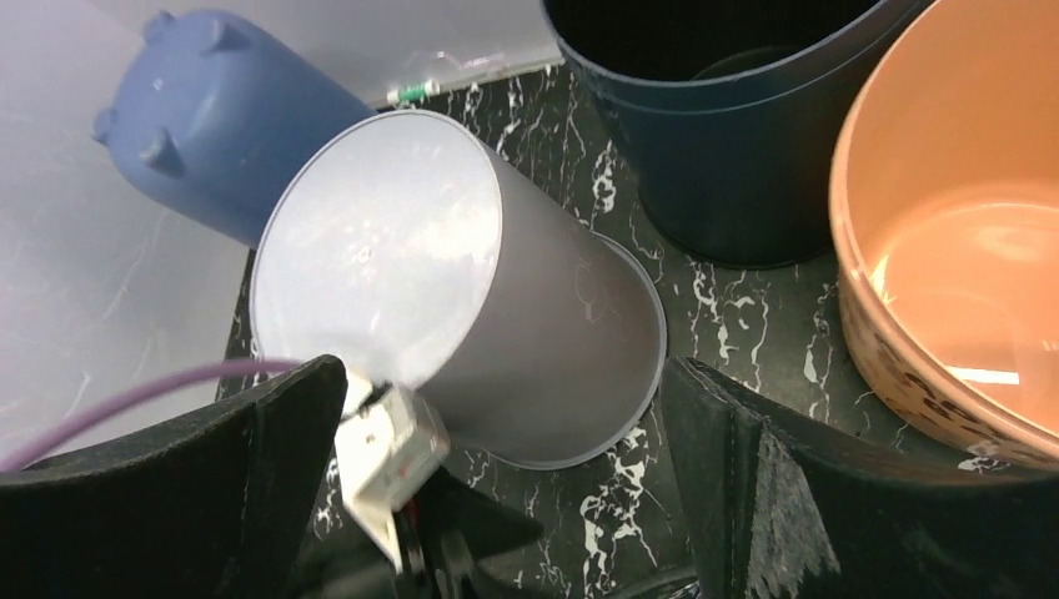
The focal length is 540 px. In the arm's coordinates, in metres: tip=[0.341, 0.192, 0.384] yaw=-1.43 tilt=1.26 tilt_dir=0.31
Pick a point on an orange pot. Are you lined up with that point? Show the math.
Orange pot: pixel (949, 250)
Going straight down, the gripper lands at: (717, 451)
Gap right in the picture ≈ 0.197 m
Gap up in the picture ≈ 0.145 m
Picture right, in the arm's axes = (cos(yaw), sin(yaw)) = (cos(-1.43), sin(-1.43)) = (0.140, -0.990)
Picture up, in the arm's axes = (-sin(yaw), cos(yaw)) = (0.990, 0.140)
Move = gap right * picture right + gap up * picture up = 0.197 * (0.140, -0.990) + 0.145 * (0.990, 0.140) = (0.171, -0.175) m
Goal = tip + move = (0.341, 0.192) + (0.171, -0.175) = (0.512, 0.017) m
Distance to move = sqrt(0.171^2 + (-0.175)^2) = 0.245 m
Lined up (within 0.02 m)? 0.245 >= 0.02, so no
